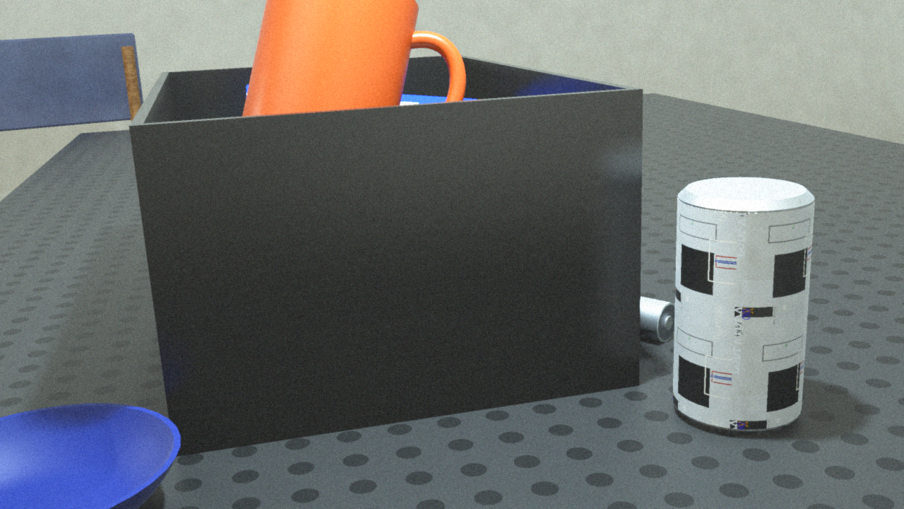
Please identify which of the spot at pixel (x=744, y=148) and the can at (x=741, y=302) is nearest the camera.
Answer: The can at (x=741, y=302)
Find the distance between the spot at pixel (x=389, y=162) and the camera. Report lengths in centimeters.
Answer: 46.6 centimeters
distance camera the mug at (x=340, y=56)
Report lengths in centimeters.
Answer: 50.8 centimeters
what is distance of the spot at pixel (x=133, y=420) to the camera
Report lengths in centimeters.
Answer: 46.2 centimeters
